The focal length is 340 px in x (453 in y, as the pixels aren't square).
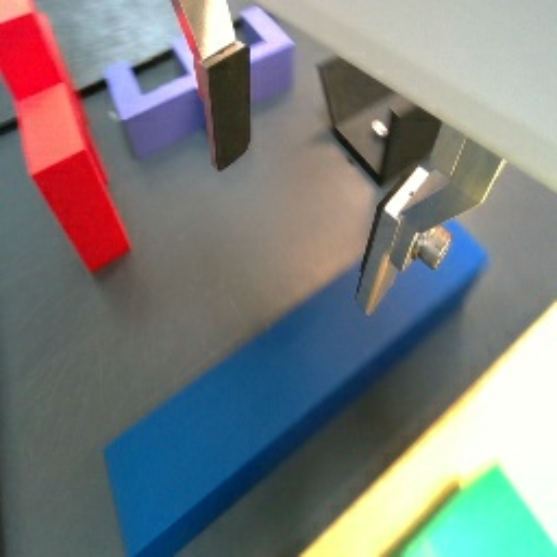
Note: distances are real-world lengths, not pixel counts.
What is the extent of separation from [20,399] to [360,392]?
0.638ft

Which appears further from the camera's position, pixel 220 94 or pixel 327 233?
pixel 327 233

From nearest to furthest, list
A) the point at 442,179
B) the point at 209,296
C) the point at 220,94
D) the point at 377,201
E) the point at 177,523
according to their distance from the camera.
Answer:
the point at 442,179 → the point at 177,523 → the point at 220,94 → the point at 209,296 → the point at 377,201

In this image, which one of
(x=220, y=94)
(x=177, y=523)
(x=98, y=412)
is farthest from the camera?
(x=98, y=412)

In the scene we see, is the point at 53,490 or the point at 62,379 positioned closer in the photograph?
the point at 53,490

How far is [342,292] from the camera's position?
0.571ft

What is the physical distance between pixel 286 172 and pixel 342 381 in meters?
0.154

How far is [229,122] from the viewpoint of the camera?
17.4cm

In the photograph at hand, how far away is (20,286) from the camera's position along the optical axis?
234 millimetres

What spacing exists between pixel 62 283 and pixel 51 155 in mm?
73

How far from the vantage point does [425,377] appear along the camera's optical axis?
0.190 meters

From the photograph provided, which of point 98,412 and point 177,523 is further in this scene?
point 98,412

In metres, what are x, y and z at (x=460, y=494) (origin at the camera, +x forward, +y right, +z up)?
(0.091, 0.051, -0.044)

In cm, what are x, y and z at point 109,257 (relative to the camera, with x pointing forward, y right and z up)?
(23.8, -11.4, 1.2)

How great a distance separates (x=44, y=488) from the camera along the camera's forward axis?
17.4cm

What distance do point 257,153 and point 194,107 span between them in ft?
0.204

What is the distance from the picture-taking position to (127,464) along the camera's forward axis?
0.466 ft

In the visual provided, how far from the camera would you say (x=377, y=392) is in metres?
0.188

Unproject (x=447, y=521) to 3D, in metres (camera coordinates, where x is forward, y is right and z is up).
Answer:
(0.089, 0.046, -0.047)

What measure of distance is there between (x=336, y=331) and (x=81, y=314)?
165mm

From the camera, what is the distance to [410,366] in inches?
7.62

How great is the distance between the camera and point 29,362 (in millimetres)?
207

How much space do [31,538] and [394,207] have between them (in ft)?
0.657
